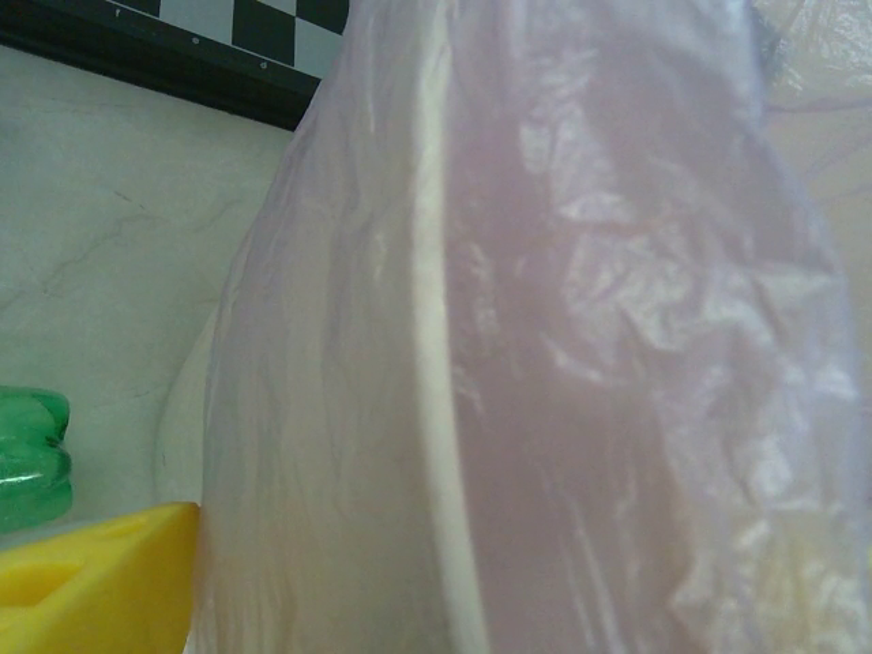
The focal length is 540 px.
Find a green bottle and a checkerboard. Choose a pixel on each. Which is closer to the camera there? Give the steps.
Green bottle: at (27, 455), depth ≈ 21.7 cm
Checkerboard: at (205, 41), depth ≈ 31.3 cm
Depths: 21.7 < 31.3
Answer: green bottle
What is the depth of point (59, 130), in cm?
29.5
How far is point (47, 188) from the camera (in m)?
0.286
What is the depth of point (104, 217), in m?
0.298
